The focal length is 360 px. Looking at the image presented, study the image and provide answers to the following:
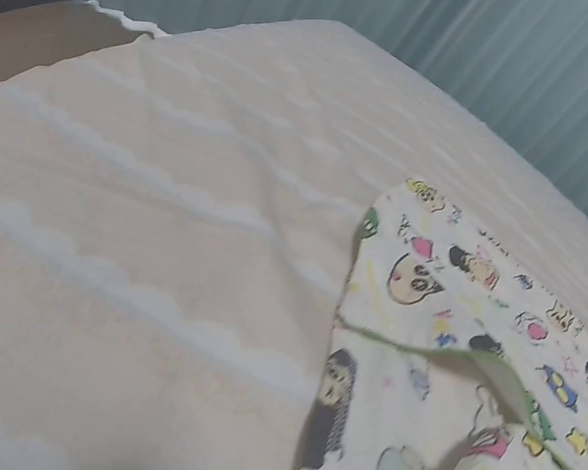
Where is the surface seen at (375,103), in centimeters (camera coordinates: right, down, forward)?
(11.6, -20.4, 54.0)

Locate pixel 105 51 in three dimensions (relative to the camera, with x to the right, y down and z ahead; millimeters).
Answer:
(-179, -175, 322)

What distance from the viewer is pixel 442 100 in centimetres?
94.9

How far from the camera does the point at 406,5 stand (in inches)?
49.19

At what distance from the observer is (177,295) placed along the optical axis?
0.160 m

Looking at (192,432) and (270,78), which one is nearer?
(192,432)

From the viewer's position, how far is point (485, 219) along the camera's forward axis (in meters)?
0.411

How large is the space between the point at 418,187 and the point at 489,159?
1.510ft

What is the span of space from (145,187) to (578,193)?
1.781m

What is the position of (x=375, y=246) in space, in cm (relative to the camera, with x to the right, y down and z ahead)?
(5.2, 0.6, 23.0)

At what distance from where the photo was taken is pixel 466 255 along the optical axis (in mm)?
298

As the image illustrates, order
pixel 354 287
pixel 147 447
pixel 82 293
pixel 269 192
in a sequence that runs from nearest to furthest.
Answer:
pixel 147 447 → pixel 82 293 → pixel 354 287 → pixel 269 192

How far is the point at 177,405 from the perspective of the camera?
123 millimetres

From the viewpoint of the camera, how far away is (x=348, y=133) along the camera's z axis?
1.281 ft

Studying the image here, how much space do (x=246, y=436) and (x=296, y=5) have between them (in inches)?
63.33

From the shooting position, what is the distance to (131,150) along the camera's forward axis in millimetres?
225

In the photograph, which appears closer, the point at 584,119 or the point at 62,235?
the point at 62,235

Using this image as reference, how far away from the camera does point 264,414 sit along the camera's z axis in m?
0.131

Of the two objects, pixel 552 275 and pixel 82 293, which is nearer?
pixel 82 293

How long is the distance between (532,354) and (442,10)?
1.401 m

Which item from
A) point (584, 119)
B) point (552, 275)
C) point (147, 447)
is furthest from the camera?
point (584, 119)

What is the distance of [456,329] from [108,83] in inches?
12.16

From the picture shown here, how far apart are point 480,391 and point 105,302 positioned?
0.198 meters
